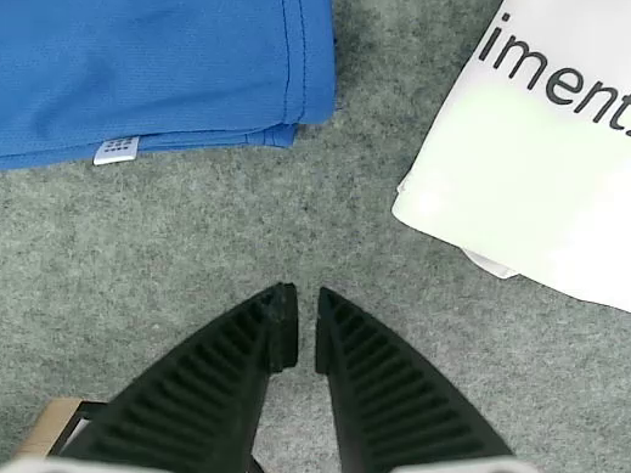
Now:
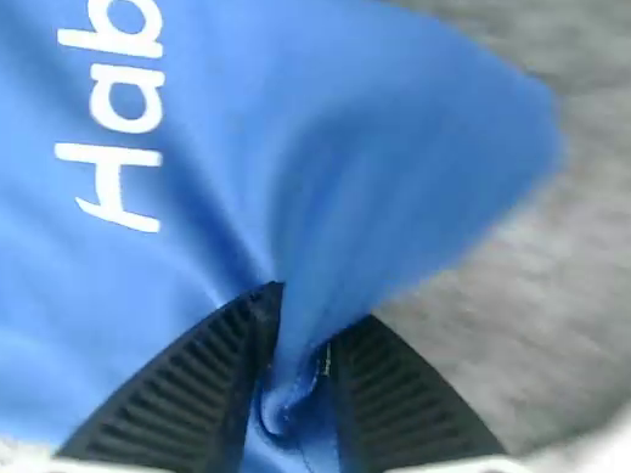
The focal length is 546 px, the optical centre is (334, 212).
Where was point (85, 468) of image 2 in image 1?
on the gripper
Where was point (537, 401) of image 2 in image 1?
[394, 114]
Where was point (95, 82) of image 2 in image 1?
out of view
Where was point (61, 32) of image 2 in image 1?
out of view
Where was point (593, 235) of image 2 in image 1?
out of view
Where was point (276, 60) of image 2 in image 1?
out of view
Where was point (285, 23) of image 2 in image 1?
out of view
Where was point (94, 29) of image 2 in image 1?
out of view
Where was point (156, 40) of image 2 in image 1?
out of view
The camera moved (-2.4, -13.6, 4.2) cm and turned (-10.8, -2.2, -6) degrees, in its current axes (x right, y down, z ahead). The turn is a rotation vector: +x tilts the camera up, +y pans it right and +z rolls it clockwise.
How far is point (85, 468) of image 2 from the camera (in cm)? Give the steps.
Same point in image 1: it moves with the camera, so can't triangulate
Estimated depth ≈ 7.3 cm
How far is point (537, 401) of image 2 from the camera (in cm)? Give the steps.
Same point in image 1: (394, 114)
Lens distortion: small
With the camera's turn undone = (394, 114) rotated by (10.8, 2.2, 6) degrees = (435, 11)
Disparity in y = 11 - 401 = -390 px
Pixels from centre = 11 - 212 = -201 px
Depth = (focal length * move down - pixels from centre * move ahead) / disparity = (546 * (-13.6) - (-201) * 4.2) / (-390) = (-7425.6 - (-844.2)) / (-390) = -6581.4 / (-390) = 16.9 cm
